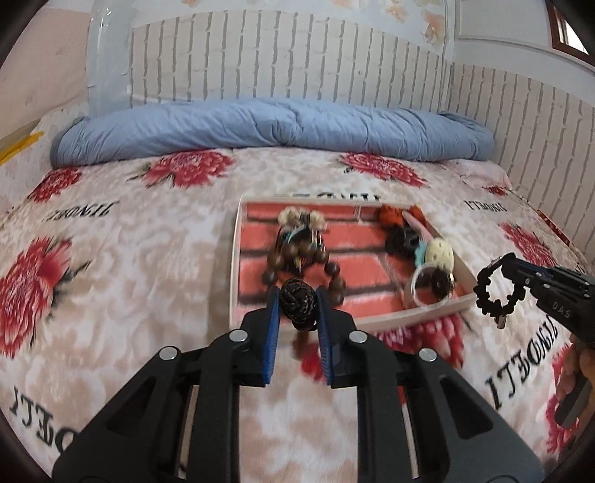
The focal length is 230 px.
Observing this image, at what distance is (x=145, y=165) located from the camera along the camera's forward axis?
55.5 centimetres

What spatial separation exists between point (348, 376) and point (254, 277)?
0.221 m

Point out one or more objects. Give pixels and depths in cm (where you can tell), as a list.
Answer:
- shallow white tray (234, 268): 25.1 cm
- brown bead bracelet (305, 248)
- dark braided knot (297, 301): 12.0 cm
- rolled blue quilt (275, 128): 67.5 cm
- bed (123, 237): 30.0 cm
- black chain bracelet (496, 293)

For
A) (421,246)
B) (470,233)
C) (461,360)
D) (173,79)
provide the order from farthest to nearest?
(173,79) > (470,233) > (421,246) > (461,360)

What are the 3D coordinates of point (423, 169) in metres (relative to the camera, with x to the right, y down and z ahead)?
(0.473, -0.254, 0.749)

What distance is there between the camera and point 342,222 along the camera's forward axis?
395mm

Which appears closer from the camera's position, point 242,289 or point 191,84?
point 242,289

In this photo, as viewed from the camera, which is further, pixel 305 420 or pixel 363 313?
pixel 363 313

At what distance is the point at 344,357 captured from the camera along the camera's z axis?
6.8 cm

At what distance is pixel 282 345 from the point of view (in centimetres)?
21.0

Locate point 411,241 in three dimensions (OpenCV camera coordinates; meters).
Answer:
(0.172, 0.007, 0.319)

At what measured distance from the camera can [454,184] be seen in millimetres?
678

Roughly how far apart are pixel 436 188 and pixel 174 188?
0.711 metres

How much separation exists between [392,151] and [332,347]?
33.76 inches

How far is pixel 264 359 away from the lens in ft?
0.217

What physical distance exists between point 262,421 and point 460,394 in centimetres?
16.8

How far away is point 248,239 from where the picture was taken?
328 mm

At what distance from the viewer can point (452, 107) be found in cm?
104.4
